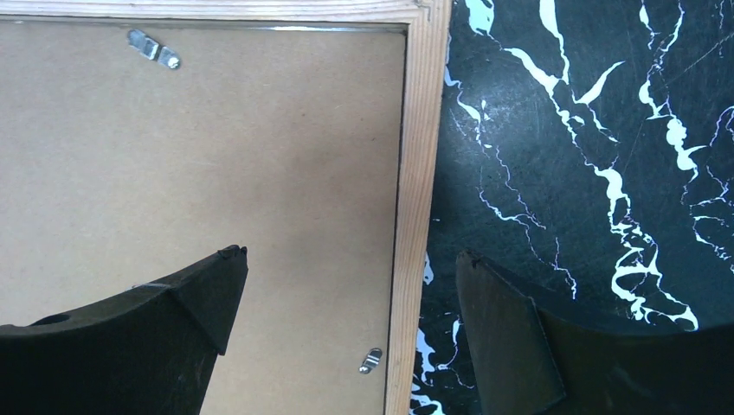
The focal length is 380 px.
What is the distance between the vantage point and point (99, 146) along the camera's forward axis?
0.184 meters

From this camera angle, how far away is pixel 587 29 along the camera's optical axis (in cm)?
15.9

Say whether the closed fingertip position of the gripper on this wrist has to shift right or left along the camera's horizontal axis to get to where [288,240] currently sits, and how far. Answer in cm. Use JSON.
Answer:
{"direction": "left", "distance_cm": 3.5}

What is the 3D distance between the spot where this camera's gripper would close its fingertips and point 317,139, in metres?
0.062

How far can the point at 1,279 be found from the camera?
22.1cm

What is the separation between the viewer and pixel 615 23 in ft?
0.516

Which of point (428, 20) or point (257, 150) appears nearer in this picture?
point (428, 20)

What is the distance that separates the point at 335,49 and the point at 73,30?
117 millimetres

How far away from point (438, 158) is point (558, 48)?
7.0 cm

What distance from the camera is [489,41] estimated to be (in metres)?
0.162

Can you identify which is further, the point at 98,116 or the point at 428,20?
the point at 98,116

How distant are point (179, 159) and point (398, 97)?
111 millimetres

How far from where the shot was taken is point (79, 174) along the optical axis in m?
0.191

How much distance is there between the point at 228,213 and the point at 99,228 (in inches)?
2.94

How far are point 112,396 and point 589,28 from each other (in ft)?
0.666

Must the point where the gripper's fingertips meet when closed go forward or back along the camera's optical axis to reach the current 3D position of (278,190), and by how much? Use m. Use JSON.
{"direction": "forward", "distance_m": 0.041}

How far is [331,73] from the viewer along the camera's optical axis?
0.168 m

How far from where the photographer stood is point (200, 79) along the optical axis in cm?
17.1

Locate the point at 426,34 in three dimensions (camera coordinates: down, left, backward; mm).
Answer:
(-73, -24, -153)

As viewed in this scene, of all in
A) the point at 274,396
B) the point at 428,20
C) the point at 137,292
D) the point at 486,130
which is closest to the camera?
the point at 137,292

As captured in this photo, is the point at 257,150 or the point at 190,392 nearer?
the point at 190,392

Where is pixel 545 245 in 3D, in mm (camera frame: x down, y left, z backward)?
(18, -97, -203)

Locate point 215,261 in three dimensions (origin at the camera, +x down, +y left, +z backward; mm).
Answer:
(16, 50, -122)

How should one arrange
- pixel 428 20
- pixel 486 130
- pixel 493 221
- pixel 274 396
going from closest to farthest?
pixel 428 20, pixel 486 130, pixel 493 221, pixel 274 396

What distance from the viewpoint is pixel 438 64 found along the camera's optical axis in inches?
6.23

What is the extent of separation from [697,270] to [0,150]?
37.7 cm

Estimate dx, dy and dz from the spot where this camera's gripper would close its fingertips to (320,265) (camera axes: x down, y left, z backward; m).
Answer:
(0.013, 0.018, -0.060)
